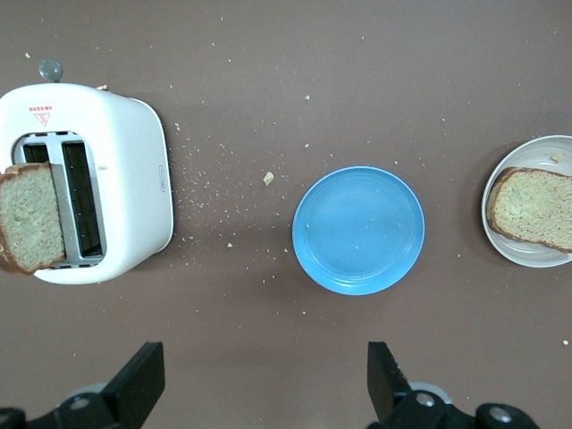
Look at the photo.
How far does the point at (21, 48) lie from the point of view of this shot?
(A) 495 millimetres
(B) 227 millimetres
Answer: A
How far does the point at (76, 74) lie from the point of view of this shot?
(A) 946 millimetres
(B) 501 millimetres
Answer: B
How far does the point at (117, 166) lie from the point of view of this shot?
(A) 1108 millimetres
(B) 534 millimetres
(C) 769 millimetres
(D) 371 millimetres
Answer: D
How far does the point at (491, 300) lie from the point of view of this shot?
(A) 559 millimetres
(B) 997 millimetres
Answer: A
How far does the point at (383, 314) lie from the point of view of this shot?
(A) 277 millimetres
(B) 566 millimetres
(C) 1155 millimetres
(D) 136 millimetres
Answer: B
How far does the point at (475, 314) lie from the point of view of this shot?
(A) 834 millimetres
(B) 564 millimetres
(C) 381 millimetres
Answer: B
